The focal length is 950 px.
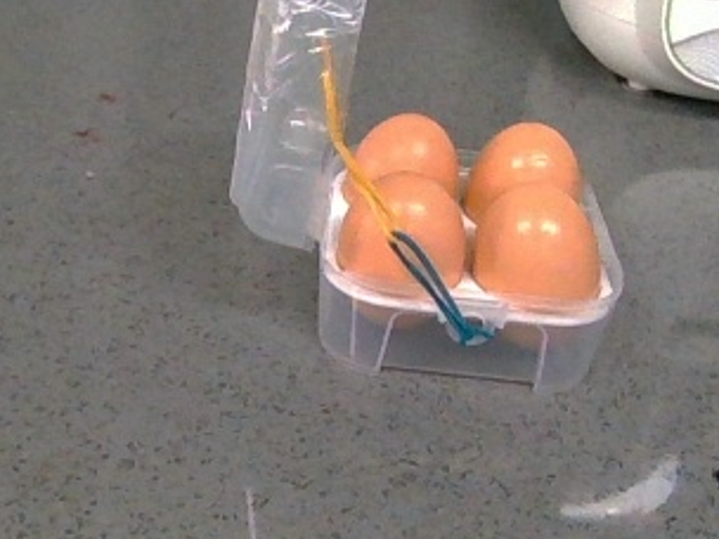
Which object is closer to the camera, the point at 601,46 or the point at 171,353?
the point at 171,353

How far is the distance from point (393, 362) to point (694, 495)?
0.101 meters

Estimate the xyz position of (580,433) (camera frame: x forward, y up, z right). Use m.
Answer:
(0.317, -0.053, 0.071)

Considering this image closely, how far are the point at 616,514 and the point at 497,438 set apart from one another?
0.042 m

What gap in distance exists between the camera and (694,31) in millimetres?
517

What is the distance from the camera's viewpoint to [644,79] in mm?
560

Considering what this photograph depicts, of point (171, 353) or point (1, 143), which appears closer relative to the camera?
point (171, 353)

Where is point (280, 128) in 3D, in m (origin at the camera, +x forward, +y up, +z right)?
(0.313, 0.047, -0.027)

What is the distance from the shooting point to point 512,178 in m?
0.348

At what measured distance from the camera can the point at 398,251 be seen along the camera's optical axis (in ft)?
0.982

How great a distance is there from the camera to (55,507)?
262 millimetres

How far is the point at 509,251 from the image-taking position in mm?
314

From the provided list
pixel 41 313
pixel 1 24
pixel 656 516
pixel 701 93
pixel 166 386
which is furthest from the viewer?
pixel 1 24

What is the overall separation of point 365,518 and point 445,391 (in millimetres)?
66

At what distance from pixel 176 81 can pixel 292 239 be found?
0.771ft

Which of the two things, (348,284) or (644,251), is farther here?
(644,251)

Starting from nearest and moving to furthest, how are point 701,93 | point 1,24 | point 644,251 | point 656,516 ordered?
point 656,516 < point 644,251 < point 701,93 < point 1,24

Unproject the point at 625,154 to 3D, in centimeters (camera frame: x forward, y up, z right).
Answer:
(50.0, 5.9, 13.5)

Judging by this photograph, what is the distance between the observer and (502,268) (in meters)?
0.314

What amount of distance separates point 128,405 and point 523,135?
0.173 metres

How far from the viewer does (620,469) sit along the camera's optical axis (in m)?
0.305

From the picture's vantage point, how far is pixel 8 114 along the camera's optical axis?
0.471 m
